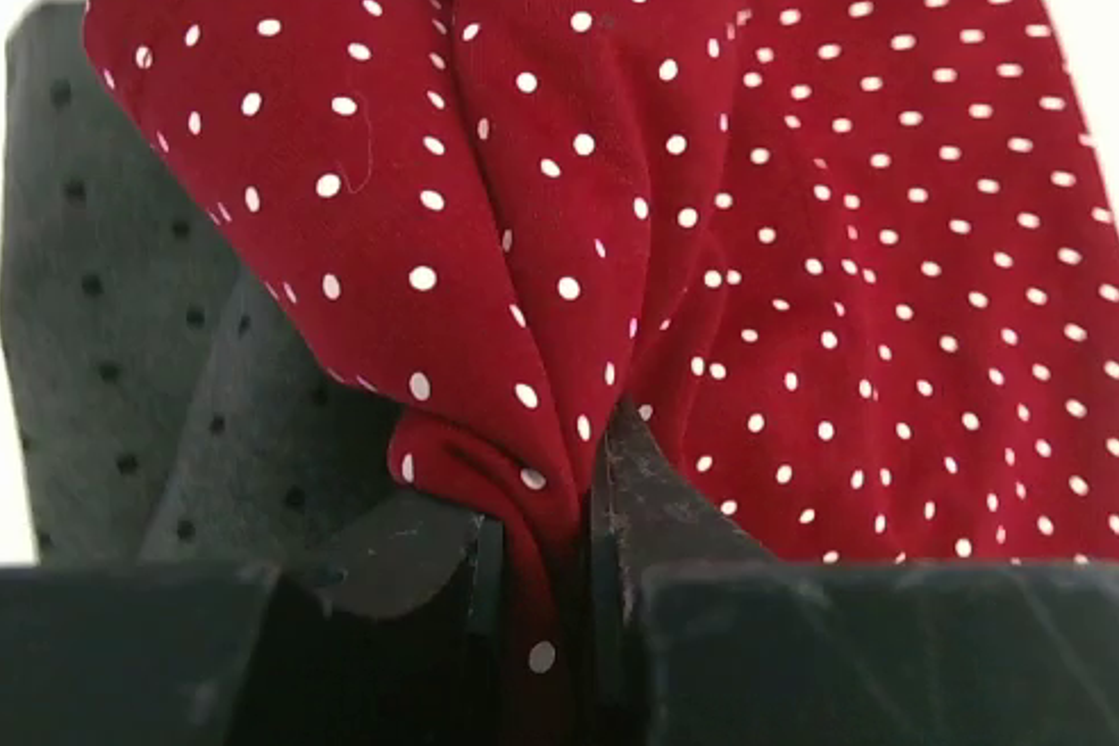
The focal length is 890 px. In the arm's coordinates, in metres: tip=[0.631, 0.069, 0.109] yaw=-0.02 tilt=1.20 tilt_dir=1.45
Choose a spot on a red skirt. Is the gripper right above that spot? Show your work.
Red skirt: at (549, 158)
Spot straight below the gripper: (567, 403)
Error right in the picture ≈ -0.012 m
Error up in the picture ≈ 0.023 m
Picture right, in the arm's axes = (cos(yaw), sin(yaw)) = (cos(-0.02), sin(-0.02)) = (1.000, -0.020)
Picture up, in the arm's axes = (-sin(yaw), cos(yaw)) = (0.020, 1.000)
Move = error right * picture right + error up * picture up = -0.012 * (1.000, -0.020) + 0.023 * (0.020, 1.000) = (-0.012, 0.023) m
Goal = tip + move = (0.631, 0.069) + (-0.012, 0.023) = (0.619, 0.092) m
Length of the move = sqrt((-0.012)^2 + 0.023^2) = 0.026 m
Lined up (within 0.02 m)? 0.026 >= 0.02, so no
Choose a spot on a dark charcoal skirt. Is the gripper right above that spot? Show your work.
Dark charcoal skirt: at (105, 317)
Spot straight below the gripper: (567, 403)
Error right in the picture ≈ -0.086 m
Error up in the picture ≈ 0.022 m
Picture right, in the arm's axes = (cos(yaw), sin(yaw)) = (cos(-0.02), sin(-0.02)) = (1.000, -0.020)
Picture up, in the arm's axes = (-sin(yaw), cos(yaw)) = (0.020, 1.000)
Move = error right * picture right + error up * picture up = -0.086 * (1.000, -0.020) + 0.022 * (0.020, 1.000) = (-0.086, 0.024) m
Goal = tip + move = (0.631, 0.069) + (-0.086, 0.024) = (0.545, 0.093) m
Length of the move = sqrt((-0.086)^2 + 0.024^2) = 0.089 m
Lined up (within 0.02 m)? 0.089 >= 0.02, so no
